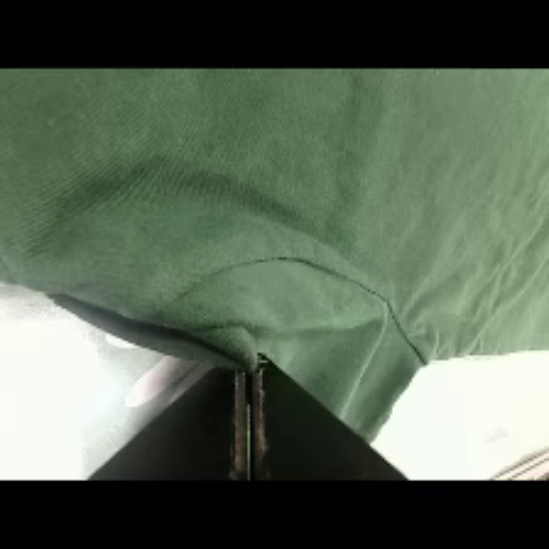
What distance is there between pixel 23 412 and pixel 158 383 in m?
0.045

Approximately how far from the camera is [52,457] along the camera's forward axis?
185 mm

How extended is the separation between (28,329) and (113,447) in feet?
0.198

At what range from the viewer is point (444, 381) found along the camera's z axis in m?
0.365

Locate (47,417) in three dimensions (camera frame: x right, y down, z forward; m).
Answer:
(-0.063, 0.040, 0.177)

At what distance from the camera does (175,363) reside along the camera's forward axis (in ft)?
0.659

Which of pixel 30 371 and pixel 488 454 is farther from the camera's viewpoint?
pixel 488 454

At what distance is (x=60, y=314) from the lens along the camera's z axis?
16.4cm

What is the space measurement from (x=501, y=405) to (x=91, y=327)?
0.379 metres

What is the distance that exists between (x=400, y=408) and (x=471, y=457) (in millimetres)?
169

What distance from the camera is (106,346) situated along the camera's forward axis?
0.588 feet

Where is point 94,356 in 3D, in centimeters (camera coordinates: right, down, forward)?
(-4.9, 2.2, 17.8)

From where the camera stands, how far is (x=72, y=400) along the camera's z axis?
0.180m

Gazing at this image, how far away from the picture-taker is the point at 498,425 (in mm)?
475

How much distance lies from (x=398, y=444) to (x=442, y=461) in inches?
3.35

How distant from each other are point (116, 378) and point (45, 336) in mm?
31

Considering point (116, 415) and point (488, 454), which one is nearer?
point (116, 415)

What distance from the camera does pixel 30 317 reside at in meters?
0.158

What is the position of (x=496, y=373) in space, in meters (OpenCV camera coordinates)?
(0.171, 0.064, 0.418)

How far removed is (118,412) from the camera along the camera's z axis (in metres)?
0.194

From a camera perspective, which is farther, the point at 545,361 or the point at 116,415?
the point at 545,361
